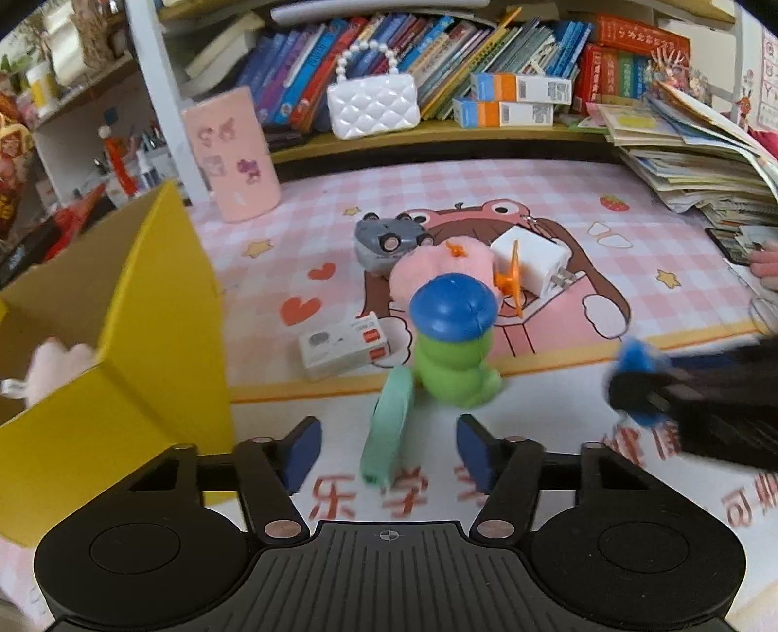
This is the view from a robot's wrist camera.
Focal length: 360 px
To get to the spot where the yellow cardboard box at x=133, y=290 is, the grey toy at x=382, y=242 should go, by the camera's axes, 10.7cm to the left, 4.5cm down and 11.6cm back.
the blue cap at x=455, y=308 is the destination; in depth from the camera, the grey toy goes closer
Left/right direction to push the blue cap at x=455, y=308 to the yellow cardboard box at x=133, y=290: left.
